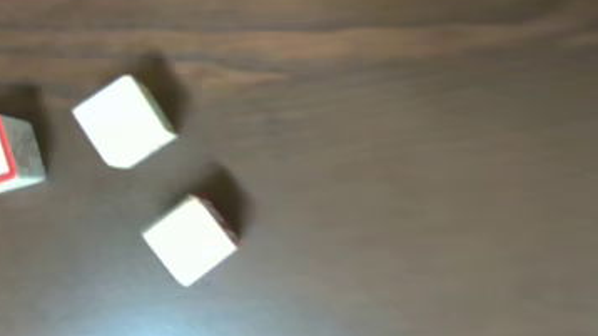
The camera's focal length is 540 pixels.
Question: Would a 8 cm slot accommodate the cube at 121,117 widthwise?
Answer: Yes.

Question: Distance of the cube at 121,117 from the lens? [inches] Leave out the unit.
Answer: 9

